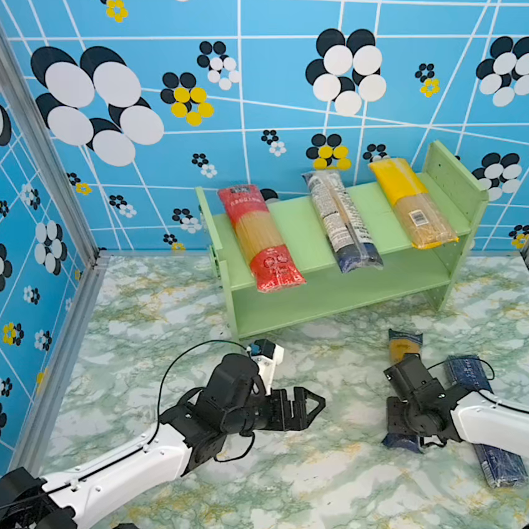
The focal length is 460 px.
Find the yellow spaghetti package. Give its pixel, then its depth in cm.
(428, 228), 84.5 cm
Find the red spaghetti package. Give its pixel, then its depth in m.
(272, 266), 0.769 m
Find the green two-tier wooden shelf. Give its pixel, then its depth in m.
(416, 279), 0.991 m
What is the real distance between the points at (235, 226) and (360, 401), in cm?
44.0
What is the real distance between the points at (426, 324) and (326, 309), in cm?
28.2
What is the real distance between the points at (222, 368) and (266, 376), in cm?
12.4
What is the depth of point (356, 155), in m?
1.05
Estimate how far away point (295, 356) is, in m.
1.03
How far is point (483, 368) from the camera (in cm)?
98.0
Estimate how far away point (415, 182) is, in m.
0.93
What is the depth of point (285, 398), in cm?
72.4
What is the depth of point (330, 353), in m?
1.03
